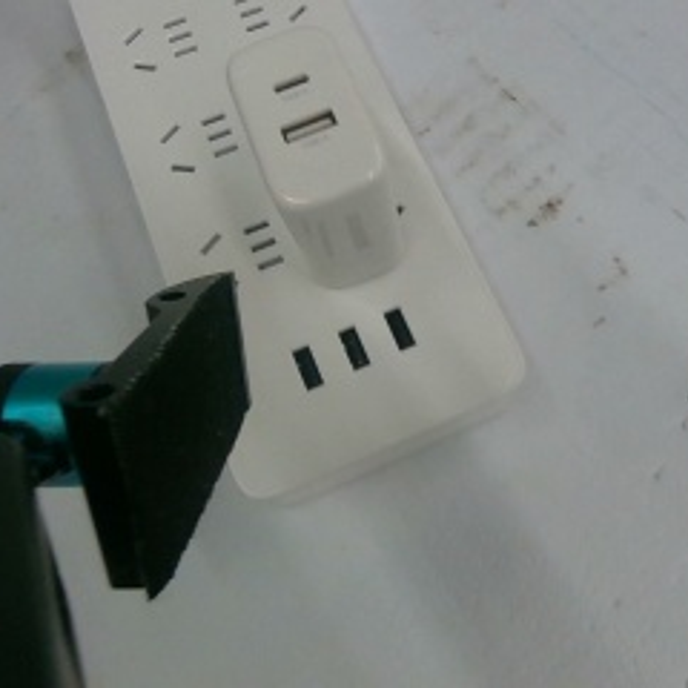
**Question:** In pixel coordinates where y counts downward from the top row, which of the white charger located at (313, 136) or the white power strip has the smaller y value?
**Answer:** the white charger

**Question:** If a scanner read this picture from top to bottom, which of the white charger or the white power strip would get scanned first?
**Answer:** the white charger

